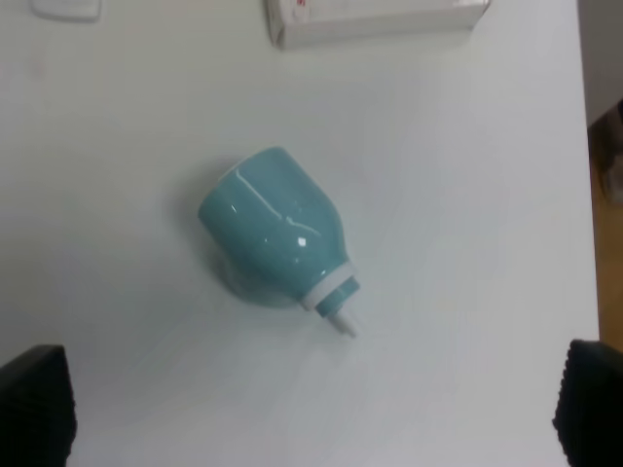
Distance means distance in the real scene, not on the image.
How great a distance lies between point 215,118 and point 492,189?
0.20 meters

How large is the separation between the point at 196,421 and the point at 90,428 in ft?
0.18

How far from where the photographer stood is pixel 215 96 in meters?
0.40

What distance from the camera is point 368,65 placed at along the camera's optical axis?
1.401 ft

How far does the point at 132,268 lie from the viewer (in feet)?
1.18

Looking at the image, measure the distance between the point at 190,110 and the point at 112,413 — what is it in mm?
195

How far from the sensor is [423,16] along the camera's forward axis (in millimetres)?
411

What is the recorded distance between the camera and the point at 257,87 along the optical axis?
408 mm

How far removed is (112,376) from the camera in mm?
338

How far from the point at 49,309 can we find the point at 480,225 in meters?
0.28

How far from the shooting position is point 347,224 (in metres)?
0.39

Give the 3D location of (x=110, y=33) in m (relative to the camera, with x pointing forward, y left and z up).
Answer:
(0.400, 0.136, 0.134)

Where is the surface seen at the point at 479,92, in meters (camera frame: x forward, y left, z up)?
(0.433, -0.120, 0.103)

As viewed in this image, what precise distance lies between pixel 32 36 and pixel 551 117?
36.2 cm

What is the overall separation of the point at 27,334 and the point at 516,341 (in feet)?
0.96

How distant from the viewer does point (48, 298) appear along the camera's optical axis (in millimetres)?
347

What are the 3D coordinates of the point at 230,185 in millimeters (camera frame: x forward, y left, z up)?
(291, 41, 24)

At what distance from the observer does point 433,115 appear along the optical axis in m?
0.42
